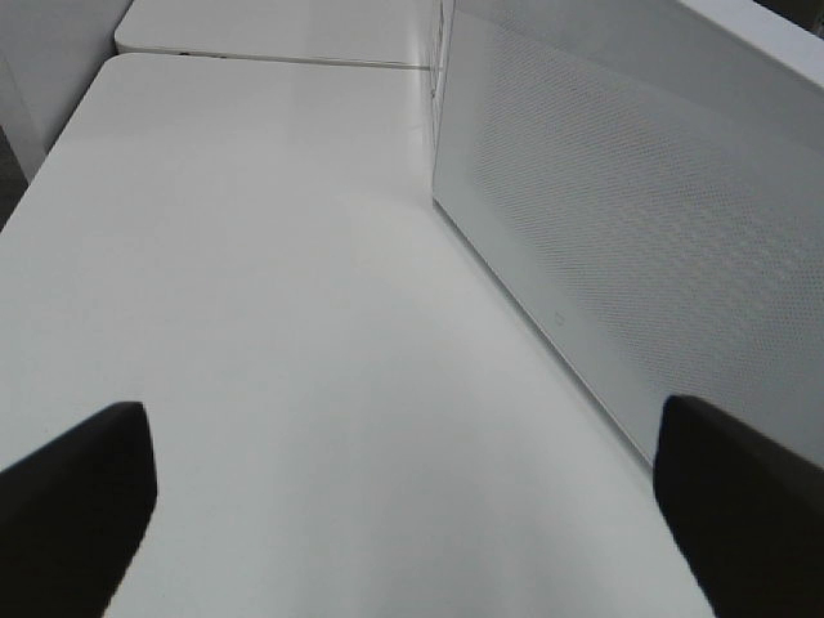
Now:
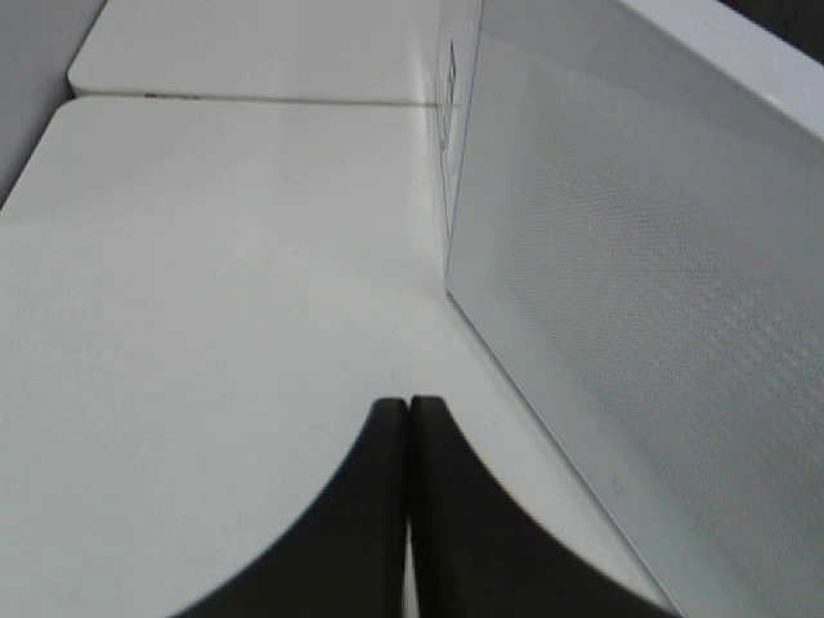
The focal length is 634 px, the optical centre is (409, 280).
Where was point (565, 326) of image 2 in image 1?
[522, 195]
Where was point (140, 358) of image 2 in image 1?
[181, 240]
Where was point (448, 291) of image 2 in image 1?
[434, 199]
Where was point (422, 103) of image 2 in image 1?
[417, 66]
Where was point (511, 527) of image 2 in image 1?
on the gripper
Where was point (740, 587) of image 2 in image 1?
[644, 367]
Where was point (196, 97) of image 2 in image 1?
[223, 56]
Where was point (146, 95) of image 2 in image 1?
[180, 53]
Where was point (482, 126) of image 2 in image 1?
[460, 42]
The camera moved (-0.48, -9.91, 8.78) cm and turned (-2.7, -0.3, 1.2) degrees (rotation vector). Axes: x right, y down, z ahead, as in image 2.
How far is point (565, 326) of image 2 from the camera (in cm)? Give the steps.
Match in image 1: (522, 195)
Lens distortion: small
With the camera's turn undone = (522, 195) rotated by (2.7, 0.3, -1.2) degrees = (524, 162)
Parallax in y = 162 - 326 = -164 px
Pixels from centre = 162 - 280 = -118 px
Depth = (focal length * move down - pixels from centre * move ahead) / parallax = (634 * (-9.91) - (-118) * 8.78) / (-164) = (-6282.94 - (-1036.04)) / (-164) = -5246.9 / (-164) = 32.0 cm
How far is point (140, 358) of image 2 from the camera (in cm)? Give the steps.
Match in image 1: (181, 240)
Lens distortion: small
With the camera's turn undone = (181, 240) rotated by (2.7, 0.3, -1.2) degrees = (183, 215)
Parallax in y = 215 - 358 = -143 px
Pixels from centre = 215 - 280 = -65 px
Depth = (focal length * move down - pixels from centre * move ahead) / parallax = (634 * (-9.91) - (-65) * 8.78) / (-143) = (-6282.94 - (-570.7)) / (-143) = -5712.24 / (-143) = 39.9 cm
